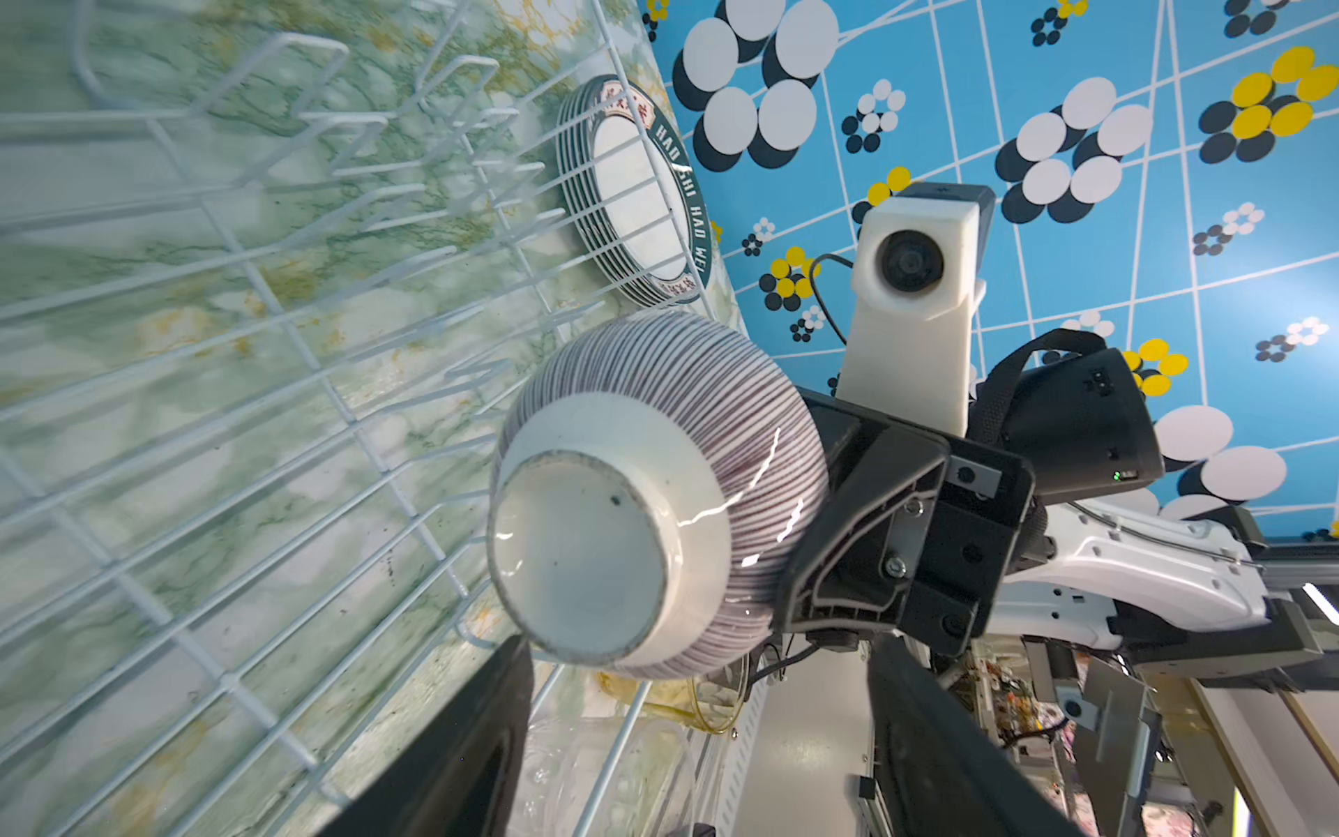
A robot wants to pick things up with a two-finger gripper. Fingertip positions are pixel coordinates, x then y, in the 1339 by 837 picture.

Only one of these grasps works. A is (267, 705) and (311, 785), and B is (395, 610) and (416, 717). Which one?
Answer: B

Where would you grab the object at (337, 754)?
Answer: [[382, 649], [414, 691]]

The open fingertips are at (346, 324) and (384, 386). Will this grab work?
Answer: Yes

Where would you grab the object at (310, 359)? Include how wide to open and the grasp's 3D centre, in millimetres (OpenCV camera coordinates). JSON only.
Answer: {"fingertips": [[378, 310], [416, 375]], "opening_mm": 37, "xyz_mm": [-166, -23, 257]}

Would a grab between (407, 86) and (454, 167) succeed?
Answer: No

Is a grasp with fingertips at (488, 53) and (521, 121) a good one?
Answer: No

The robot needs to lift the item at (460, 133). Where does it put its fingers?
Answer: [[469, 98], [490, 142]]

